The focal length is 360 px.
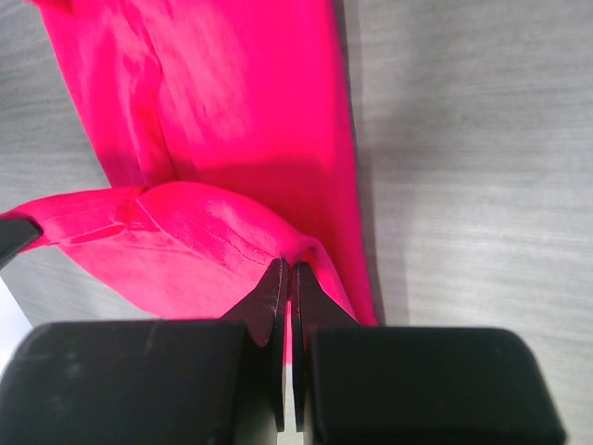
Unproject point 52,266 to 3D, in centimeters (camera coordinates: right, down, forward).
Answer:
(-31.5, 5.7, 46.0)

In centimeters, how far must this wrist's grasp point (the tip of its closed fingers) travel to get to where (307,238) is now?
1.4

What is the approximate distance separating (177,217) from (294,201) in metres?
0.064

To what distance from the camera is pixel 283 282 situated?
0.112 meters

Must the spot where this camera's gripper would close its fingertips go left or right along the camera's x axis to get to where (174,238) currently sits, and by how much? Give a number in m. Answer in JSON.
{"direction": "left", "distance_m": 0.063}

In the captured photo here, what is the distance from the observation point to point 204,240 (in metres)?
0.188

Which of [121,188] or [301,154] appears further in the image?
[121,188]

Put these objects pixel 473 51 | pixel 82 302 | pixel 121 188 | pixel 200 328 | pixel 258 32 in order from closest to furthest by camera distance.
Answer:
pixel 200 328, pixel 473 51, pixel 258 32, pixel 121 188, pixel 82 302

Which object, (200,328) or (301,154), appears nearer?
(200,328)

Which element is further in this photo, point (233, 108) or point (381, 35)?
point (233, 108)

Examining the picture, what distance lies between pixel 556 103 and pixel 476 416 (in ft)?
0.483

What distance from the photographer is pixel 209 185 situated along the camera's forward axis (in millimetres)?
199

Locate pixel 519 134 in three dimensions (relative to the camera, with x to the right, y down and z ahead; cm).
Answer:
(9.0, -3.5, 14.6)

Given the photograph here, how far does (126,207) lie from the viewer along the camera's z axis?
21.8 centimetres

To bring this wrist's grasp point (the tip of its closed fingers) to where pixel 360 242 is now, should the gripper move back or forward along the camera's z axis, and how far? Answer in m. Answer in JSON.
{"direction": "forward", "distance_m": 0.053}

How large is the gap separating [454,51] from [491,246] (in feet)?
0.295

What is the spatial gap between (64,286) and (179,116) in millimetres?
381

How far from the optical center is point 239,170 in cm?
20.6

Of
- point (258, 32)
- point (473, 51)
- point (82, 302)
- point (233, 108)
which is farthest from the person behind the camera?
point (82, 302)

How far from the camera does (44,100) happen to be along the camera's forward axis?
0.297m

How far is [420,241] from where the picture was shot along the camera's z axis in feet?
0.625

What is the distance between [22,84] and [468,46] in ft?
1.121

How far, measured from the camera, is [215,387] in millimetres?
32

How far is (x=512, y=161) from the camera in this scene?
15.1 centimetres

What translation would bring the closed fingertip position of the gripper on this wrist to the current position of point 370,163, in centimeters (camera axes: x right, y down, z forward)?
(3.9, -4.7, 3.4)

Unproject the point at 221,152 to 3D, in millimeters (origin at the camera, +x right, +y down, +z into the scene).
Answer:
(-43, -40, 207)

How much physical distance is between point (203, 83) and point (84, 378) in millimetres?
188
